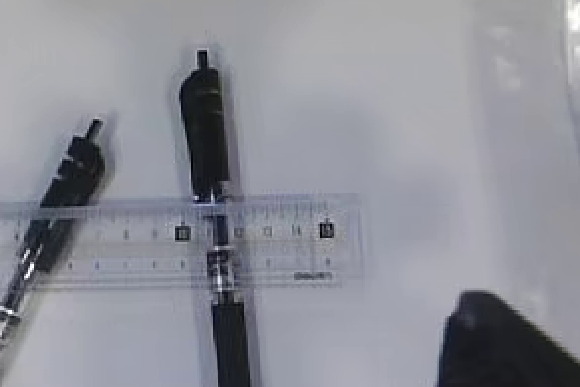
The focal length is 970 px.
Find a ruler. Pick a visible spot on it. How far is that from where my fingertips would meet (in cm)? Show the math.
Where the fingertips would meet: at (191, 323), depth ≈ 12.1 cm
Ruler: at (296, 241), depth ≈ 33.9 cm
Ahead = object depth - fingertip depth = 33.9 - 12.1 = 21.8 cm
Right of the fingertips ≈ 3.5 cm
Down from the fingertips ≈ 1.7 cm
Straight-line distance = √(ahead² + right² + down²) = √(21.8² + 3.5² + 1.7²) = 22.1 cm
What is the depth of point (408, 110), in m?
0.352
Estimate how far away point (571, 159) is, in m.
0.339
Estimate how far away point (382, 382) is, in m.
0.328
